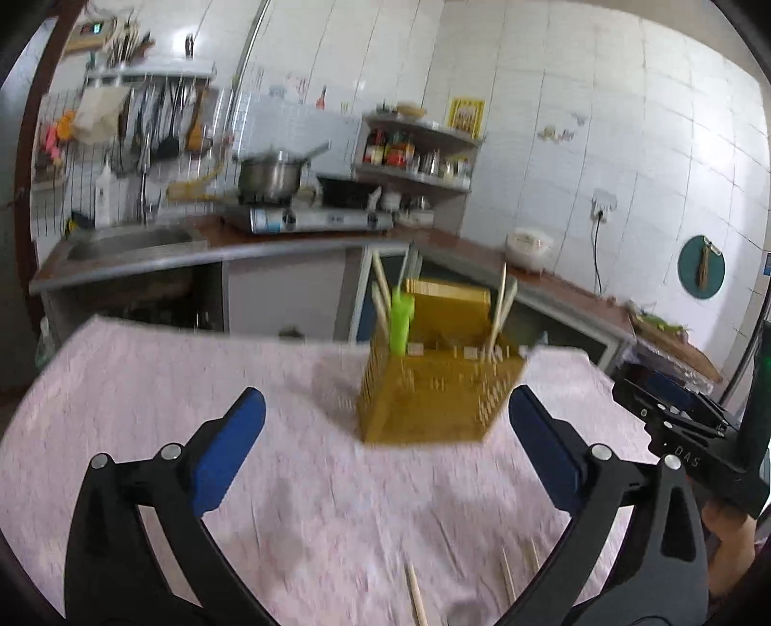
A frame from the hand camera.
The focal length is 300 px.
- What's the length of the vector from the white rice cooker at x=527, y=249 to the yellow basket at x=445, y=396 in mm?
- 1203 mm
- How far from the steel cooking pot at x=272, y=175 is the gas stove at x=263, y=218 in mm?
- 200 mm
